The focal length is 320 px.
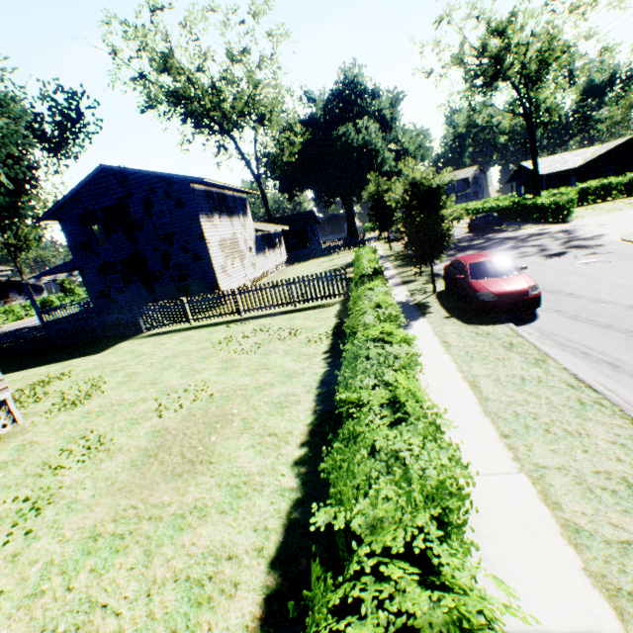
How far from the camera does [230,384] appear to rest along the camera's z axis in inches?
366

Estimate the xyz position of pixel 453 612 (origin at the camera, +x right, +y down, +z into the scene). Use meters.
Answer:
(0.98, 2.11, 2.25)

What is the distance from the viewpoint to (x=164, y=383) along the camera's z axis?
10453 mm

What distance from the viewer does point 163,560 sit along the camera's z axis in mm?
4273

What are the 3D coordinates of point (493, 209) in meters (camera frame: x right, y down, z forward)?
(22.17, -13.48, 39.75)

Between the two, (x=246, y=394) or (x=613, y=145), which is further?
(x=613, y=145)

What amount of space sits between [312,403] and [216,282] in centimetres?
1633

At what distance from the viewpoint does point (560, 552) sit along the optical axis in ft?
10.8

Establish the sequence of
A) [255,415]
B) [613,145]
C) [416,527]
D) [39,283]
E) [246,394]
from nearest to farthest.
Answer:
[416,527] < [255,415] < [246,394] < [613,145] < [39,283]

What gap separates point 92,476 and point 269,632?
16.9ft

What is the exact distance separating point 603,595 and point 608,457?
199cm

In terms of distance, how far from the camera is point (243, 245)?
26984 mm

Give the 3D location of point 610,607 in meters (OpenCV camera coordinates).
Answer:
(2.61, 2.58, 2.81)

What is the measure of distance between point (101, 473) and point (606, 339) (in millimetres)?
11463

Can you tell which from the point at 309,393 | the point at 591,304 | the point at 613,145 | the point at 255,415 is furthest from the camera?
the point at 613,145

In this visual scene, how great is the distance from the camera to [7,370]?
16.9m

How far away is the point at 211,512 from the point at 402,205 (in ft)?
40.4

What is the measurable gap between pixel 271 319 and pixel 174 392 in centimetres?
671

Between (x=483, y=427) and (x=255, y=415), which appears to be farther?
(x=255, y=415)

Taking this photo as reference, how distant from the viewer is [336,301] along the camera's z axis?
16531 mm

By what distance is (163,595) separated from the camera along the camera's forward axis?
3818 millimetres

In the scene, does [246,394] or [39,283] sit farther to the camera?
[39,283]

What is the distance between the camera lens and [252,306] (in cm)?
1747
